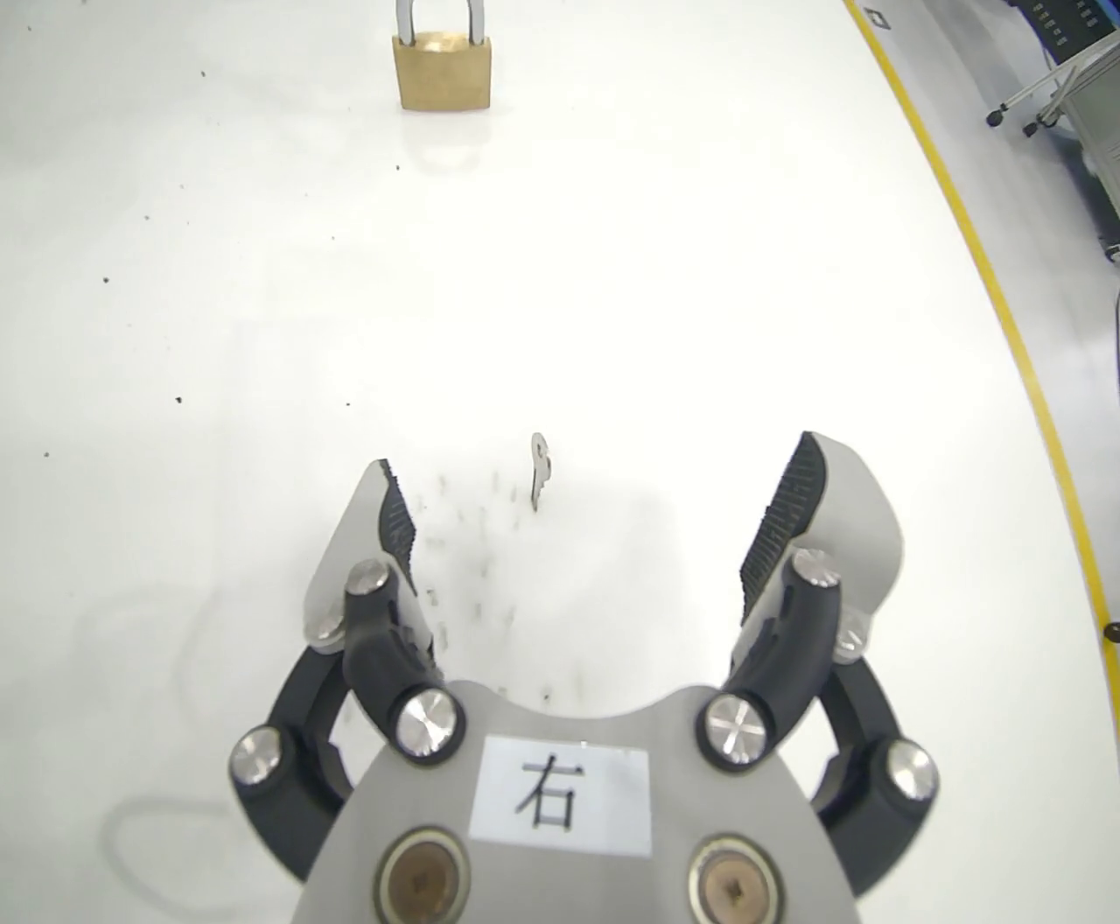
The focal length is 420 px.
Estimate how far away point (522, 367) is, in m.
0.191
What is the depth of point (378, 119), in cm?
20.3
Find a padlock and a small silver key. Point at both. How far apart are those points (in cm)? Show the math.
Padlock: pixel (444, 65), depth ≈ 18.6 cm
Small silver key: pixel (540, 468), depth ≈ 18.2 cm
Offset in the image plane ≈ 19.3 cm
Depth offset = 18.6 - 18.2 = 0.4 cm
Distance = sqrt(offset in the image plane^2 + depth offset^2) = sqrt(19.3^2 + 0.4^2) = 19.3 cm
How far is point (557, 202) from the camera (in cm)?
21.3
